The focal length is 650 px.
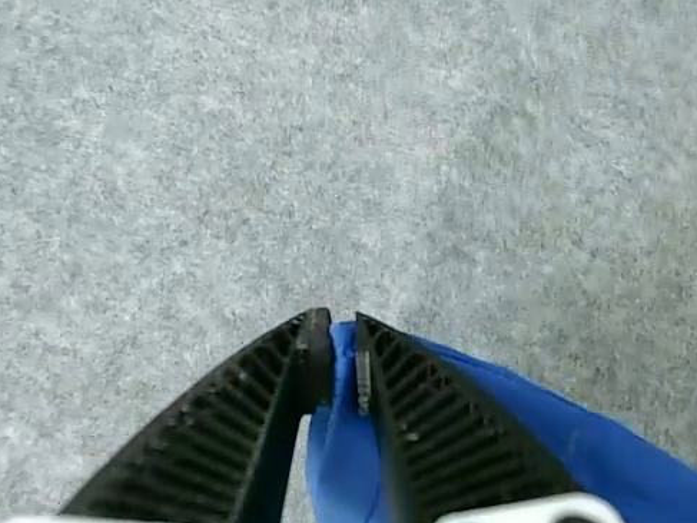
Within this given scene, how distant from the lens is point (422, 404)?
0.105 meters

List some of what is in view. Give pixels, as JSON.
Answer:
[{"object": "blue shirt", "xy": [593, 470]}]

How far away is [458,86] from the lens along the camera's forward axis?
29.5cm

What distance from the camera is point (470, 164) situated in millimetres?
288

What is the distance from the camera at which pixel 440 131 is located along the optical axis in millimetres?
292

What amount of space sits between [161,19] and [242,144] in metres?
0.077

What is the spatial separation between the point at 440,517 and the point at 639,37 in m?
0.277

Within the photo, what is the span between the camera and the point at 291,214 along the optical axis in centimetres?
29.2

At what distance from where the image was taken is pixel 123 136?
12.00 inches

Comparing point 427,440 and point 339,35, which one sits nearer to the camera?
point 427,440

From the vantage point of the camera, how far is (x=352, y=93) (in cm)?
29.9

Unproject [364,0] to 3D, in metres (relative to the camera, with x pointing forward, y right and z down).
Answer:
(0.306, 0.008, -0.125)

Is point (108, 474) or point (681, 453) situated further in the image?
point (681, 453)

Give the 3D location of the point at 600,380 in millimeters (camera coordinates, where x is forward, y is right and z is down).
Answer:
(269, 103, 48)

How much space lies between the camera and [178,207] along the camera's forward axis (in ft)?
0.974

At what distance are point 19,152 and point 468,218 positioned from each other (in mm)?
212

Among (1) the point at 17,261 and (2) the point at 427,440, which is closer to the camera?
(2) the point at 427,440

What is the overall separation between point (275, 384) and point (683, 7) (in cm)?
28.2
